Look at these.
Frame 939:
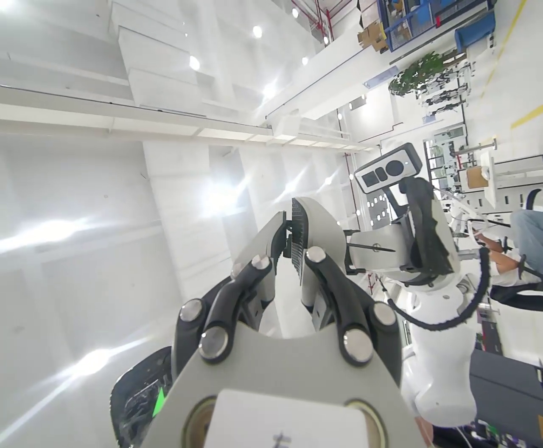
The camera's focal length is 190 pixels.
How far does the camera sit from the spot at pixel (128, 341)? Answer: About 12.4 feet
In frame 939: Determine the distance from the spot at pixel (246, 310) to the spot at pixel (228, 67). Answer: About 21.4 feet
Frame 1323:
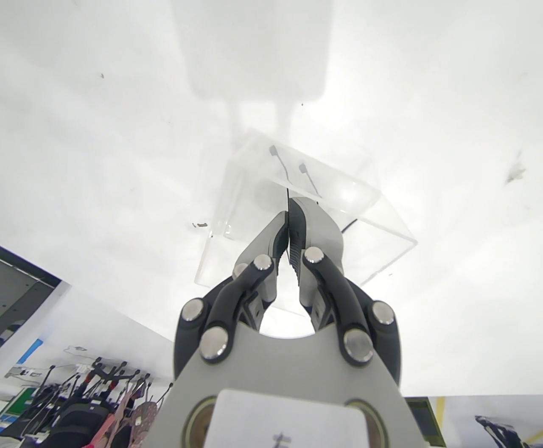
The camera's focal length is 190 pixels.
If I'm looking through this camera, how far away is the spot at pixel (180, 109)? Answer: About 0.3 feet
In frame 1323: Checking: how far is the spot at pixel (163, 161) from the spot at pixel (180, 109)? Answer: About 0.1 feet
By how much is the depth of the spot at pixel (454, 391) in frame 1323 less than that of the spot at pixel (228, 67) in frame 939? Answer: 15.6 feet
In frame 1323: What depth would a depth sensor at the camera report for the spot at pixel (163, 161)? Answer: About 0.4 feet
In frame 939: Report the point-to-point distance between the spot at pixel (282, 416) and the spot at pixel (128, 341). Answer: About 18.1 feet
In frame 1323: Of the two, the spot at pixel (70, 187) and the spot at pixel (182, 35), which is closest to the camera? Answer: The spot at pixel (182, 35)
